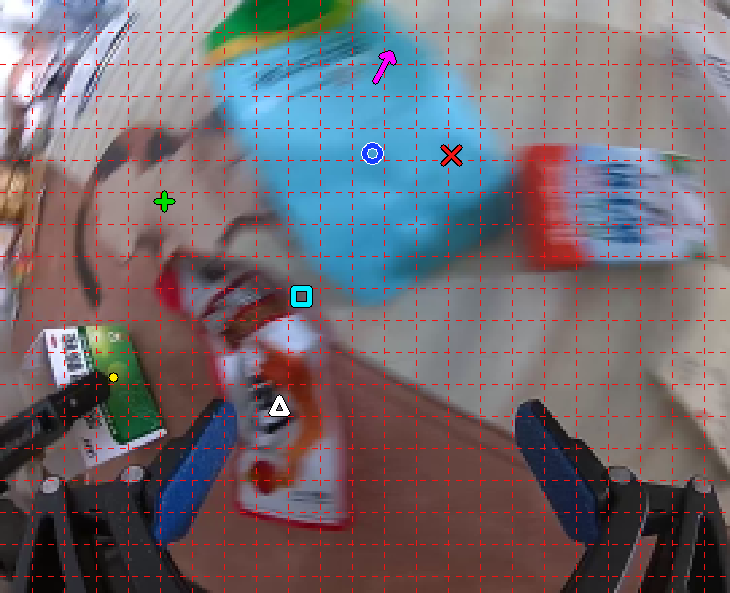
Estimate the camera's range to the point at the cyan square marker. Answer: 17.2 centimetres
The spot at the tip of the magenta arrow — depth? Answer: 11.3 centimetres
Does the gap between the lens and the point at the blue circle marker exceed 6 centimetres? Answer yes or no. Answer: yes
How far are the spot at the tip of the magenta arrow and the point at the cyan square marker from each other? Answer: 12.4 centimetres
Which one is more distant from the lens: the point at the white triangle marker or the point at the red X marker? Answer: the point at the white triangle marker
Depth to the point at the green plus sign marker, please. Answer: 20.6 centimetres
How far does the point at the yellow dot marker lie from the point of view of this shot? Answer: 17.5 centimetres
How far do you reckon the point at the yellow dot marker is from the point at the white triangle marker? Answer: 12.1 centimetres
